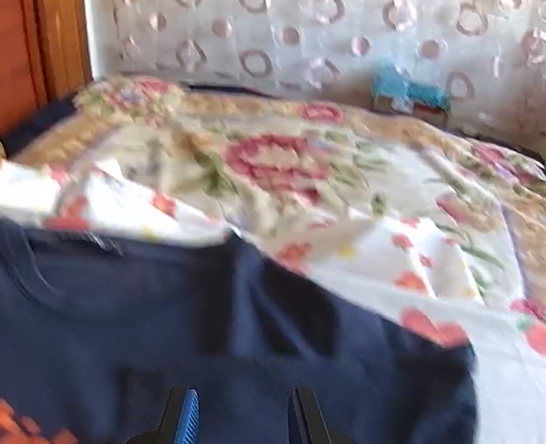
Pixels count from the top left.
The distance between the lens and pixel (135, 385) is 212 mm.
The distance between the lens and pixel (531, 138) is 1705 mm.
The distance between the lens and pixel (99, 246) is 308 mm.
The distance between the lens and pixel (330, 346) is 236 mm.
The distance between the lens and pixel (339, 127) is 1180 mm.
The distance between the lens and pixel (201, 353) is 232 mm.
